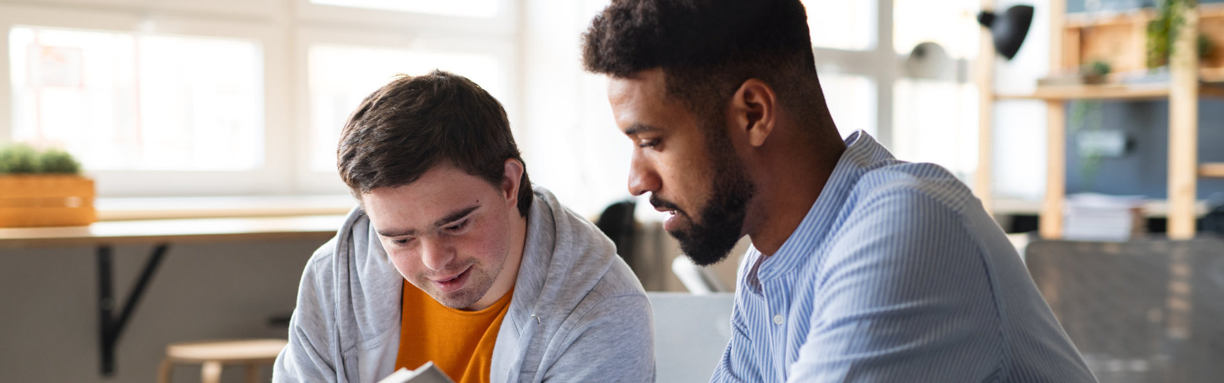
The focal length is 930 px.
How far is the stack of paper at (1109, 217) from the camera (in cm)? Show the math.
Endpoints: (1065, 200), (1143, 203)
Real size ≈ 28.8 cm
Size in pixels = √((1143 - 1065)² + (203 - 200)²) = 78 px
Depth = focal length · real size / size in pixels = 930 · 28.8 / 78 = 343.4 cm
